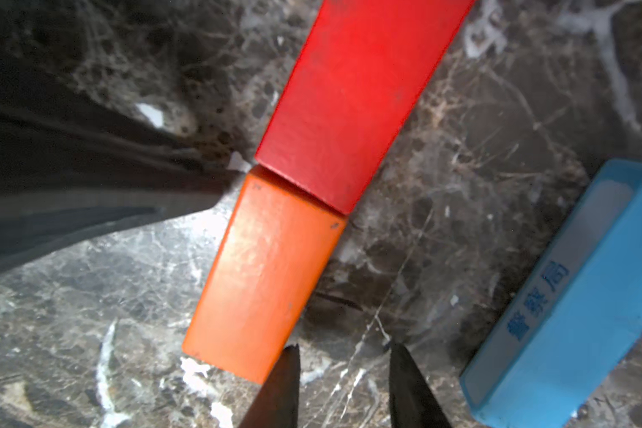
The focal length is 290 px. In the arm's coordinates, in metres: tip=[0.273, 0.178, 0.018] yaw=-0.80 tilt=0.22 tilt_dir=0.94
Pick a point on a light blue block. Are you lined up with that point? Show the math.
Light blue block: at (596, 301)
Where the gripper would land: (342, 338)
Error right in the picture: about 0.072 m
Error up in the picture: about 0.027 m
Picture right, in the arm's axes = (cos(yaw), sin(yaw)) = (cos(-0.80), sin(-0.80)) = (0.697, -0.717)
Picture up, in the arm's axes = (-sin(yaw), cos(yaw)) = (0.717, 0.697)
Move = error right * picture right + error up * picture up = 0.072 * (0.697, -0.717) + 0.027 * (0.717, 0.697) = (0.070, -0.033) m
New position = tip + move = (0.273, 0.178) + (0.070, -0.033) = (0.343, 0.145) m
Length of the move = sqrt(0.070^2 + (-0.033)^2) = 0.077 m
Lined up (within 0.02 m)? 0.077 >= 0.02, so no
